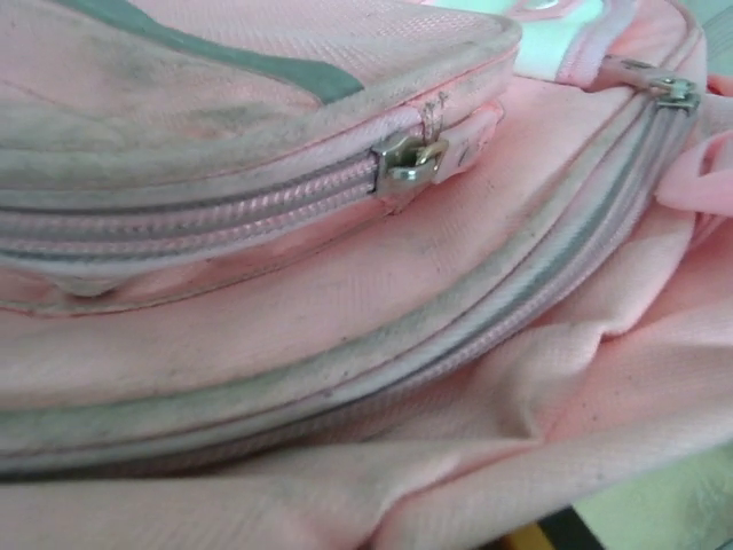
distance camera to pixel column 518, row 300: 3.5in
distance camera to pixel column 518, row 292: 3.5in
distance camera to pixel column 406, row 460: 2.8in
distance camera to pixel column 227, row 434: 2.9in
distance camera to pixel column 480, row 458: 2.8in
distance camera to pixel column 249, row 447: 3.0in
